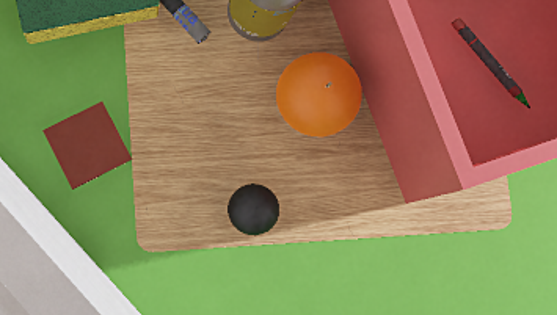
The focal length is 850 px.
* **camera range to pixel (551,144):** 604 millimeters
* **camera depth of pixel (190,135):** 684 millimeters
* **3D dist pixel (225,10) to the ball seen at (253,209):** 172 millimeters
